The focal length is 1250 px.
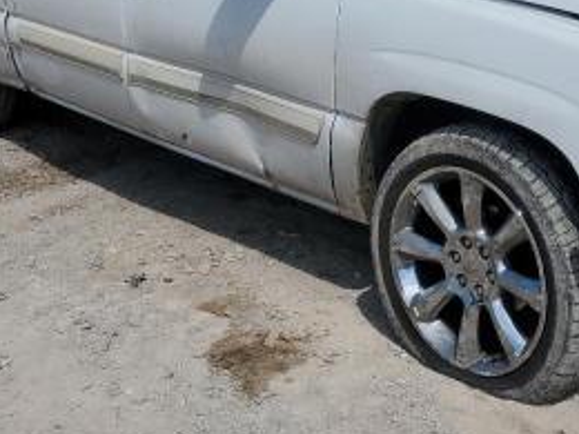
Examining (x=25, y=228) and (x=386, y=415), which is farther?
(x=25, y=228)

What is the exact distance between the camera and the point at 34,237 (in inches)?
213

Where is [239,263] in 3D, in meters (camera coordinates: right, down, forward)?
(-0.19, 0.18, 4.99)

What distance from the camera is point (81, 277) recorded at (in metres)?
4.96

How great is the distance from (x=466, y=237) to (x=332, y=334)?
30.3 inches

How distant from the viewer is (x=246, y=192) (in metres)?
5.81

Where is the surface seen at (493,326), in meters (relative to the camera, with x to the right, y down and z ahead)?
(0.62, 0.34, 3.85)

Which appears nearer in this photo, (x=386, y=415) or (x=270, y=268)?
(x=386, y=415)

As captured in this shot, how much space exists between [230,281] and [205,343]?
528mm

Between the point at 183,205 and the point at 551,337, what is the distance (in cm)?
246

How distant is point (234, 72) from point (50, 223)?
4.92 ft

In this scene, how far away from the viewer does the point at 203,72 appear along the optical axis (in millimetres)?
4572

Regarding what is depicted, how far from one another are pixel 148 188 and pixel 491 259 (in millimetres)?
2592

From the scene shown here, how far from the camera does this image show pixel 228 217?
217 inches

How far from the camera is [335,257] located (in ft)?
16.4

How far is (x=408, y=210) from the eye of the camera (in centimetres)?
391

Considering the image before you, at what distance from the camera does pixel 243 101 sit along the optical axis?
14.5ft

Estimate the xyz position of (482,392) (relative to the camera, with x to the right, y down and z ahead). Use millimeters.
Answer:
(590, 537, 3860)

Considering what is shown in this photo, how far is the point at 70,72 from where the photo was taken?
5372 mm

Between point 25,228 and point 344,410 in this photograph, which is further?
point 25,228

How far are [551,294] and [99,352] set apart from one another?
5.21 feet
